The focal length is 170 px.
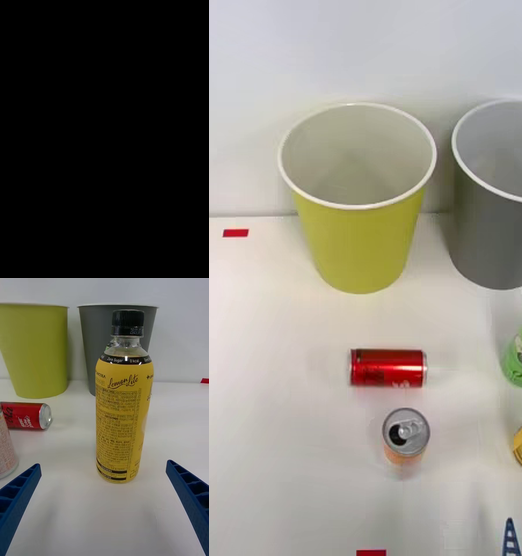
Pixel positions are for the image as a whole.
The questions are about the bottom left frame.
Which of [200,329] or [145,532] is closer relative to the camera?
[145,532]

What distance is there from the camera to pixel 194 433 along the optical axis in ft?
1.162

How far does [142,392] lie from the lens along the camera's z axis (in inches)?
6.73

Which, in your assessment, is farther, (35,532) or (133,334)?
(35,532)

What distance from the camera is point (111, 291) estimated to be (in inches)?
19.30

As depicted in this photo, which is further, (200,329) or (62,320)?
(200,329)

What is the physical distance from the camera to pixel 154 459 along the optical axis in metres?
0.286

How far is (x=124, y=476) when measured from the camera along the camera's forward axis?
23.4 centimetres

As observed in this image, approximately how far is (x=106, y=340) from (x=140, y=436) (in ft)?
0.931

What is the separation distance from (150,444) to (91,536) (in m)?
0.188

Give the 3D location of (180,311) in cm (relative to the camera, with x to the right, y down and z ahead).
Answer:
(23.4, -32.4, 51.6)

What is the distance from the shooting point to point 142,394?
0.172m

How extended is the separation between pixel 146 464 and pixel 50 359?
0.358m

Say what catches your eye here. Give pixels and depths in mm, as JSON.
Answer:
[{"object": "yellow-label plastic bottle", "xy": [124, 408], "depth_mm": 176}, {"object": "red can", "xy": [23, 416], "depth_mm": 327}, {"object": "gray bin", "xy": [93, 343], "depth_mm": 419}, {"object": "light green bin", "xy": [35, 349], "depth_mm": 418}, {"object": "orange can", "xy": [6, 448], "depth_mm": 236}]

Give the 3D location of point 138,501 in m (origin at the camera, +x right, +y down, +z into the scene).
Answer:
(0.045, 0.109, 0.220)

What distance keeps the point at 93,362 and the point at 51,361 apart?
113 millimetres

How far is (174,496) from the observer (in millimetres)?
226

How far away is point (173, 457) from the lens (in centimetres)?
29.0
